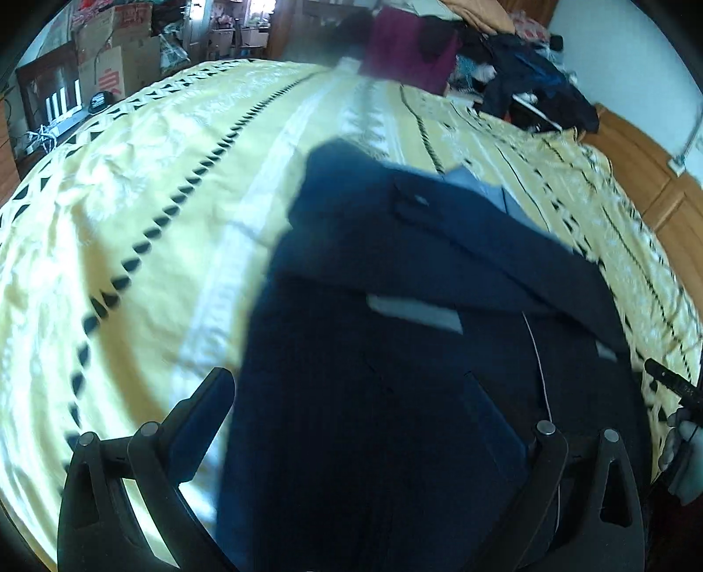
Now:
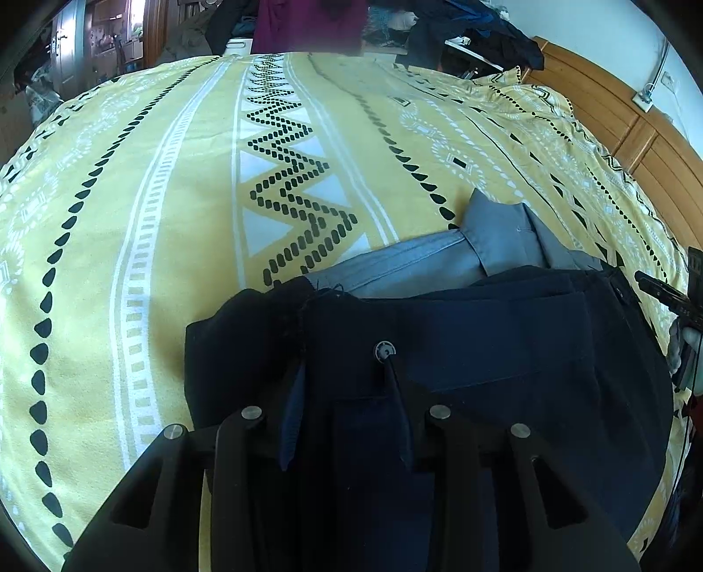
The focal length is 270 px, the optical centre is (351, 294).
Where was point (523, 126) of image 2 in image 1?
[553, 169]
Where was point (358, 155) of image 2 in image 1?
[404, 141]
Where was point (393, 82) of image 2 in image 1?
[455, 118]
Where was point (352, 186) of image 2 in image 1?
[394, 149]
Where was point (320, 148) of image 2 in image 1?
[385, 134]
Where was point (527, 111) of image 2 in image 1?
[565, 162]
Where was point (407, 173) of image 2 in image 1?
[427, 154]
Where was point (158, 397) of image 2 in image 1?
[292, 167]
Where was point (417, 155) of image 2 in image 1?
[439, 151]
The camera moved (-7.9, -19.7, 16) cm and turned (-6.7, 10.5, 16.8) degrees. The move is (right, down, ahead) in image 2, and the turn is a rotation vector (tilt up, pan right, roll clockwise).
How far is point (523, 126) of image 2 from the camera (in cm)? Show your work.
In image 1: (553, 169)
Lens distortion: too large to triangulate
Depth ≈ 54.8 cm
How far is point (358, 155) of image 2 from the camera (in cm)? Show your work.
In image 1: (404, 141)
Lens distortion: too large to triangulate
Depth ≈ 23.7 cm
